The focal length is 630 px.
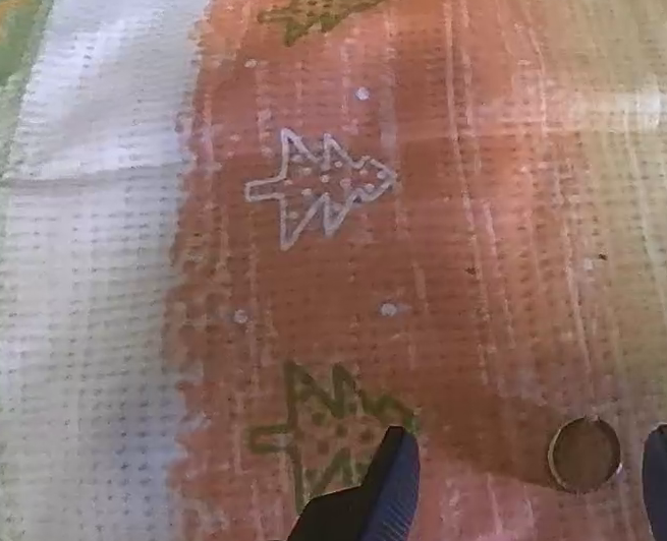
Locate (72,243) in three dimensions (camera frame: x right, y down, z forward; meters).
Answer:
(-0.079, -0.008, 0.175)

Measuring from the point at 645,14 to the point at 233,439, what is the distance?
0.588 ft

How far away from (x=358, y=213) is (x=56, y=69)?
0.410ft

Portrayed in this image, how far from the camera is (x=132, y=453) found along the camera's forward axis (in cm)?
15.2

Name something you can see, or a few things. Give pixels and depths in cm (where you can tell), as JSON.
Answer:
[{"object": "striped cloth", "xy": [111, 48], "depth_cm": 19.9}, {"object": "plain ring", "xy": [585, 455]}]

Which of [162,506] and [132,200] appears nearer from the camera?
[162,506]

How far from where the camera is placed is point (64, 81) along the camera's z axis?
19.7 centimetres

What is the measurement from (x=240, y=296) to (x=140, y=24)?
0.108 m

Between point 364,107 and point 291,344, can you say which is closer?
point 291,344

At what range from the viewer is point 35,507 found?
151 millimetres

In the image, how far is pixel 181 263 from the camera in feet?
0.554

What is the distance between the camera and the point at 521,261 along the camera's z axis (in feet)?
0.518

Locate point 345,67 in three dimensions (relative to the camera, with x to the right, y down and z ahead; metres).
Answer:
(0.001, -0.061, 0.184)

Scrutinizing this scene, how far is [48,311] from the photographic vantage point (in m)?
0.169

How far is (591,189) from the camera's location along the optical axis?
16.1cm

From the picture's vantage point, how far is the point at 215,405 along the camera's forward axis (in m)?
0.155

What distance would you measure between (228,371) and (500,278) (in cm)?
7.4
